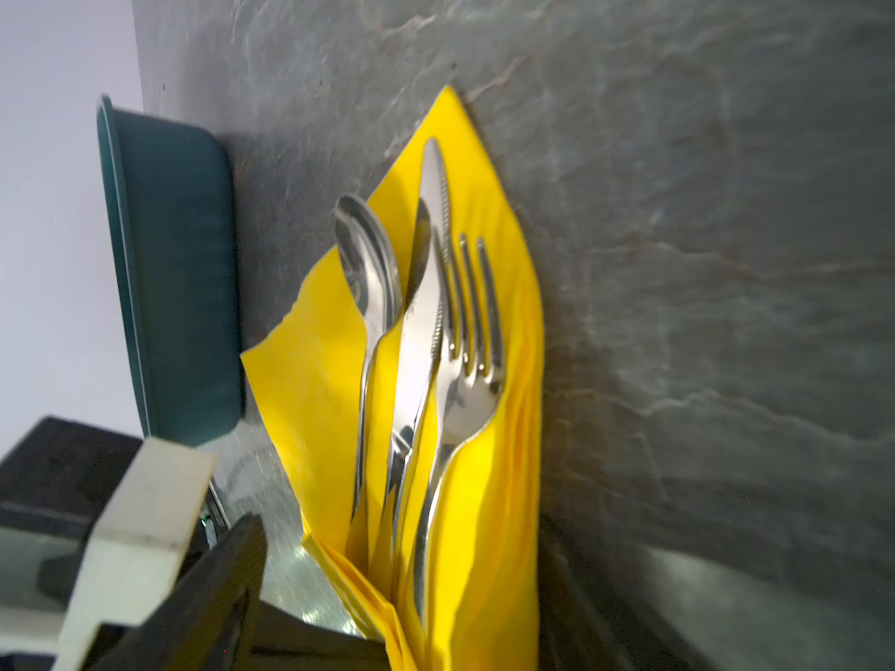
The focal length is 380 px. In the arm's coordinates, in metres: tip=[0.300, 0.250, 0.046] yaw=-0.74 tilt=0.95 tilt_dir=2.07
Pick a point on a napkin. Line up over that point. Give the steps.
Napkin: at (304, 368)
Going straight down, the gripper lands at: (463, 490)
Gap right in the picture ~ -0.105 m
Gap up in the picture ~ 0.007 m
Picture right, in the arm's axes = (cos(yaw), sin(yaw)) = (cos(-0.74), sin(-0.74)) = (0.738, -0.674)
Picture up, in the arm's axes = (-sin(yaw), cos(yaw)) = (0.674, 0.738)
Move = gap right * picture right + gap up * picture up = -0.105 * (0.738, -0.674) + 0.007 * (0.674, 0.738) = (-0.073, 0.076) m
Target = tip + move = (0.300, 0.250) + (-0.073, 0.076) = (0.227, 0.326) m
Distance to move = sqrt((-0.073)**2 + 0.076**2) = 0.105 m
Already lined up (within 0.02 m)? 0.105 >= 0.02, so no
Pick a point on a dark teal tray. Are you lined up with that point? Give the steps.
Dark teal tray: at (164, 160)
Going straight down, the gripper lands at: (463, 490)
Gap right in the picture ~ -0.205 m
Gap up in the picture ~ 0.108 m
Picture right, in the arm's axes = (cos(yaw), sin(yaw)) = (cos(-0.74), sin(-0.74)) = (0.738, -0.674)
Picture up, in the arm's axes = (-sin(yaw), cos(yaw)) = (0.674, 0.738)
Move = gap right * picture right + gap up * picture up = -0.205 * (0.738, -0.674) + 0.108 * (0.674, 0.738) = (-0.078, 0.218) m
Target = tip + move = (0.300, 0.250) + (-0.078, 0.218) = (0.222, 0.468) m
Distance to move = sqrt((-0.078)**2 + 0.218**2) = 0.232 m
Lined up (within 0.02 m)? 0.232 >= 0.02, so no
